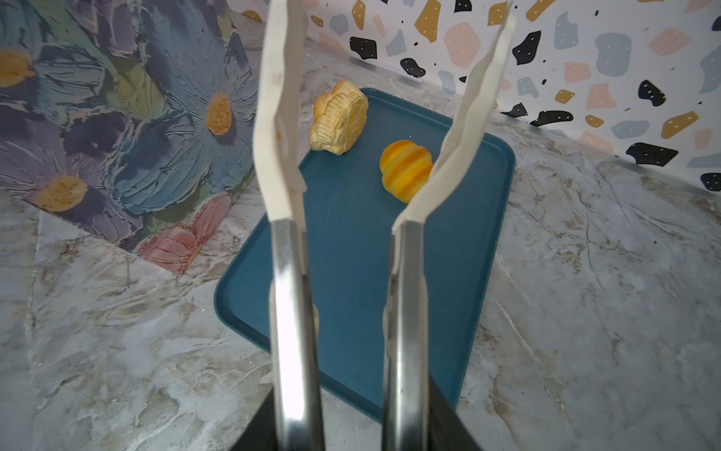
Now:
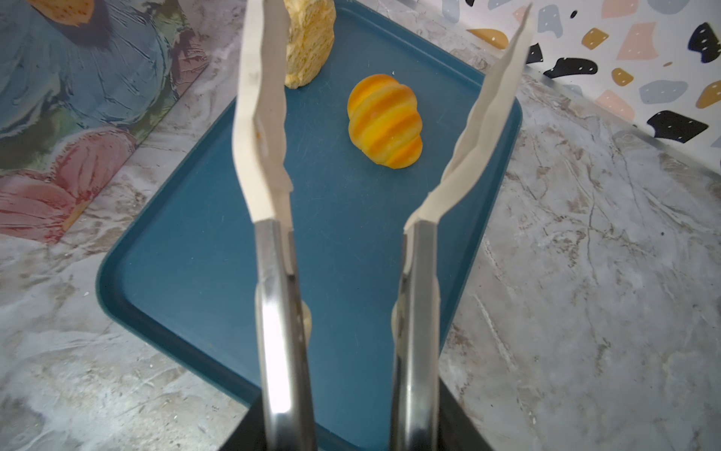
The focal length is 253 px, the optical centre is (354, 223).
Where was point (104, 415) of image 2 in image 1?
[219, 400]
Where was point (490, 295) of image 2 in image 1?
[508, 300]
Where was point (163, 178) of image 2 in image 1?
[253, 225]
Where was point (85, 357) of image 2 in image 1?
[204, 357]
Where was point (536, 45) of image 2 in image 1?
[520, 104]
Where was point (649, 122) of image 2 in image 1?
[627, 152]
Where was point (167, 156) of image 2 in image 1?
[253, 209]
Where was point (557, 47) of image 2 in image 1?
[536, 104]
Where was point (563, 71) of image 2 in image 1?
[546, 120]
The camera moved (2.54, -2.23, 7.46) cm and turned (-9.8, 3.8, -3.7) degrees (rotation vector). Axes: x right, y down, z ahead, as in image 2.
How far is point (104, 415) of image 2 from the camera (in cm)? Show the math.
Match in image 1: (219, 400)
Lens distortion: small, but non-square pixels can throw off triangulation
Estimated depth ≈ 18.3 cm
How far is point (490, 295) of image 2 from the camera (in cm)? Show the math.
Match in image 1: (508, 300)
Lens distortion: small
Corrected for the turn = (508, 300) rotated by (9.8, -3.8, 3.7) degrees = (477, 261)
Parallax in y = 261 - 295 = -34 px
Pixels from centre = 261 - 223 = 38 px
Depth = (focal length × move down - pixels from centre × move ahead) / parallax = (253 × (-2.23) - 38 × 7.46) / (-34) = (-564.19 - 283.48) / (-34) = -847.67 / (-34) = 24.9 cm
